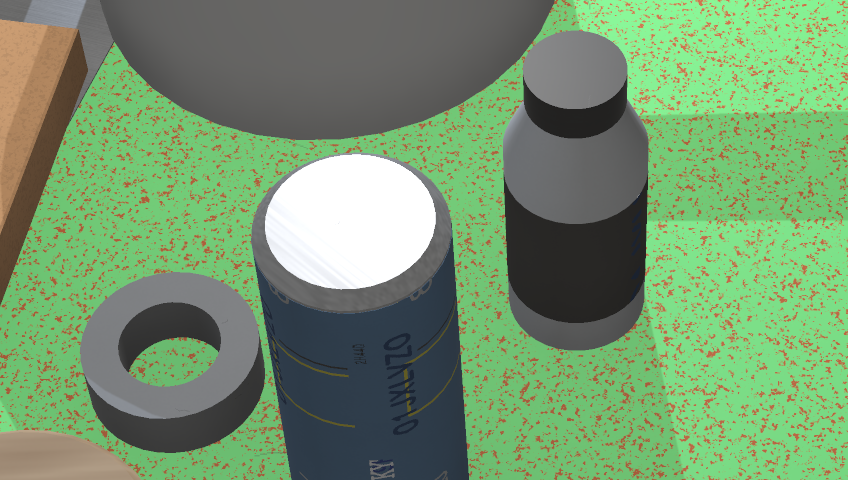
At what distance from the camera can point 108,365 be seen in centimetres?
79.3

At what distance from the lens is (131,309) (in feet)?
2.643

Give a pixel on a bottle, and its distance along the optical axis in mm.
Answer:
(576, 195), 750 mm

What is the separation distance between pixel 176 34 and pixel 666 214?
17.1cm

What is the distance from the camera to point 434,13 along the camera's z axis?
32.72 inches

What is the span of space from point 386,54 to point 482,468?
0.469 feet

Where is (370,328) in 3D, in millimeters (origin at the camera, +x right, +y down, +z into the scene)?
(-14, 23, 670)

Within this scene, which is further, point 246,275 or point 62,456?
point 246,275

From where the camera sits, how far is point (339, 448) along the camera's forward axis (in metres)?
0.716

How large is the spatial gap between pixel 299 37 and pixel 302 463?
0.156 meters

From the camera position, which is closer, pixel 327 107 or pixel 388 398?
pixel 388 398

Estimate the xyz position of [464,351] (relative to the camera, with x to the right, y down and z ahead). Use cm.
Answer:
(1.3, 3.5, 81.3)

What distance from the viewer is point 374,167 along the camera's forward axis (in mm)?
687

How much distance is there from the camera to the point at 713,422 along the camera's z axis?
79.2 centimetres

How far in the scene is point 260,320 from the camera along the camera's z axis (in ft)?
2.703

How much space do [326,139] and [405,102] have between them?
0.100 feet

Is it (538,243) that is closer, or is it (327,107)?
(538,243)

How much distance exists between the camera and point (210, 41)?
838mm
